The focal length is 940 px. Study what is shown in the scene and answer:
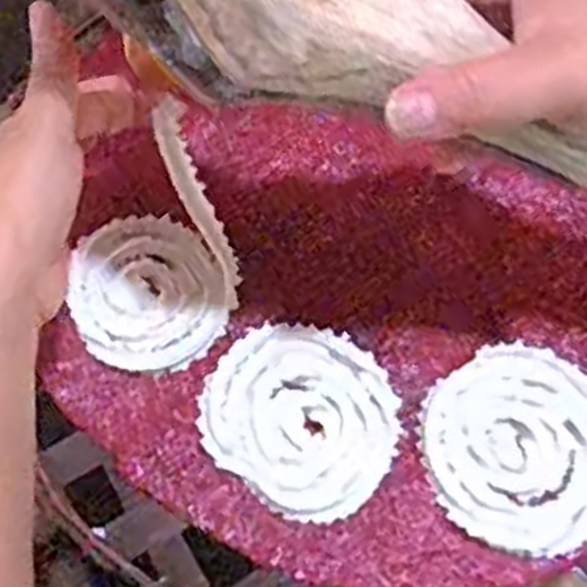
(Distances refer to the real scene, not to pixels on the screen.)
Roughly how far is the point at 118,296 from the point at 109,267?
0.048 ft

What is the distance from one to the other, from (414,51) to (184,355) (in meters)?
0.20

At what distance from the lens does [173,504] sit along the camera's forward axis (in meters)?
0.40

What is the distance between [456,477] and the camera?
16.08 inches

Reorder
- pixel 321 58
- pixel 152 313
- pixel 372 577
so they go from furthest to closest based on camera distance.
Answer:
pixel 152 313
pixel 372 577
pixel 321 58

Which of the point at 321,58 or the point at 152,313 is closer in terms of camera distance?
the point at 321,58

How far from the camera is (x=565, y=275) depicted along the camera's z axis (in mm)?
451

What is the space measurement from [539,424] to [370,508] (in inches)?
3.15

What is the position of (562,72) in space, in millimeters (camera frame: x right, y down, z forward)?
(81, -67, 287)

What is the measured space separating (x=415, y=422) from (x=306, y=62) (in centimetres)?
19.9

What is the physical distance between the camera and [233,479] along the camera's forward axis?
0.41 metres

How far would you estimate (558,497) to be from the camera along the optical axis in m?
0.41

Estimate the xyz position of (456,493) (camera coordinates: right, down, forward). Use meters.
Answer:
(0.066, 0.081, 0.406)

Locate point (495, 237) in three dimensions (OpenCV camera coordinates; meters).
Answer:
(0.095, -0.028, 0.456)

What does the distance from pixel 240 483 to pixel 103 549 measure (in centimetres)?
6.3

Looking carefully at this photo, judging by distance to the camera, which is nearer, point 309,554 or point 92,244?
point 309,554

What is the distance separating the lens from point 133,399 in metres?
0.42

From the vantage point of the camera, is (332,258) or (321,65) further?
(332,258)

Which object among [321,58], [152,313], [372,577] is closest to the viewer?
[321,58]

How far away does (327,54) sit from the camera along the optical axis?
10.72 inches

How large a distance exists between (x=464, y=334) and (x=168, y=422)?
5.50 inches

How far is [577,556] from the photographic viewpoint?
40.1 centimetres

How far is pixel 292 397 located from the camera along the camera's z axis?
420 millimetres
